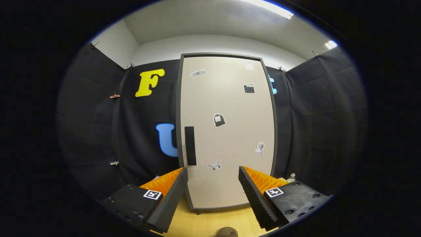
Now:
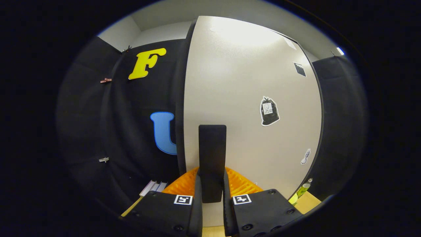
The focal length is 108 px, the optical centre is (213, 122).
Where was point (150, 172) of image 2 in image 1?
[156, 174]
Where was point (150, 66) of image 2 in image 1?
[152, 86]
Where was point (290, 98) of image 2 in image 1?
[240, 110]
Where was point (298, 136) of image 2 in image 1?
[250, 133]
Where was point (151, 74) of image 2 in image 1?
[154, 93]
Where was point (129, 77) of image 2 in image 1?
[136, 95]
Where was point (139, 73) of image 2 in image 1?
[144, 92]
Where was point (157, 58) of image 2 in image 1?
[158, 79]
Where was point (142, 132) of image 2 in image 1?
[150, 139]
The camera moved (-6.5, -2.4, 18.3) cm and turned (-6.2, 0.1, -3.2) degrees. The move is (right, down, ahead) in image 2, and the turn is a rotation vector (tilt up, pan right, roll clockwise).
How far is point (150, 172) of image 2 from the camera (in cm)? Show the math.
In image 1: (156, 174)
Lens distortion: too large to triangulate
Estimated depth ≈ 59.7 cm
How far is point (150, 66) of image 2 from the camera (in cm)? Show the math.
In image 1: (152, 86)
Lens distortion: too large to triangulate
Estimated depth ≈ 55.2 cm
